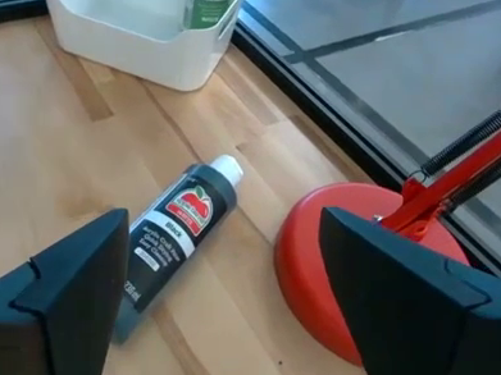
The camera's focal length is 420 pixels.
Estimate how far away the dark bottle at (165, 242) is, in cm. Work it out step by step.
Real size: about 4.3 cm
Edge pixels: (137, 219), (186, 259)
Size in pixels = sqrt((186 - 137)^2 + (259 - 219)^2) = 63 px
Depth = focal length * real size / size in pixels = 420 * 4.3 / 63 = 28.7 cm
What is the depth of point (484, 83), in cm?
200.9
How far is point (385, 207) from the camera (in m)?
0.337
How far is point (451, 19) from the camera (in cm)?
239.6
